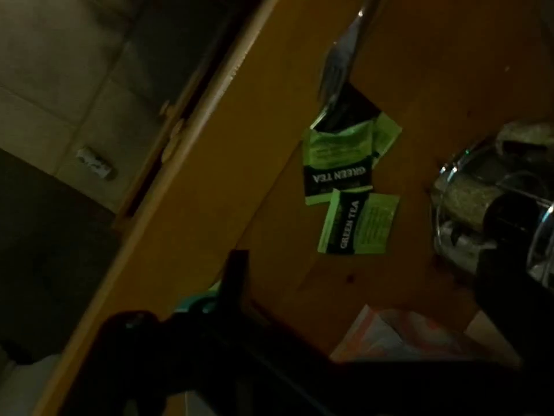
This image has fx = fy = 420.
the fork distance to camera - 14.3 inches
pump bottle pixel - No pump bottle visible
viewer distance to point (131, 95) - 44.1 inches
